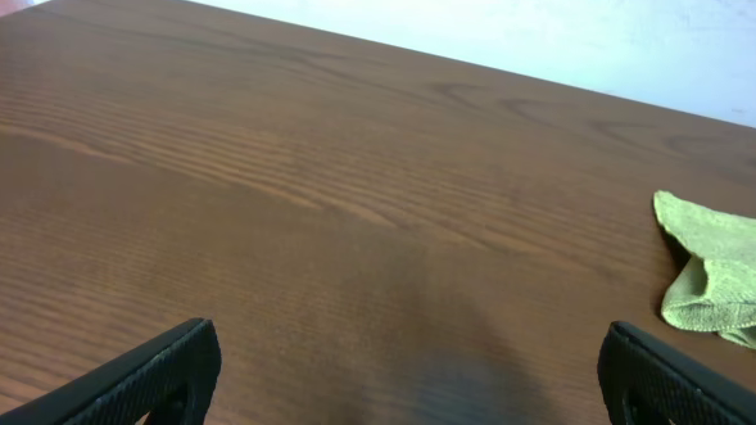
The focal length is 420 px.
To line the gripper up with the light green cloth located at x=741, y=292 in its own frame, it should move 25.8 cm to the right and 13.4 cm down.
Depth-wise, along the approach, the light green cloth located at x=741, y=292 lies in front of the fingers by 18.1 cm.
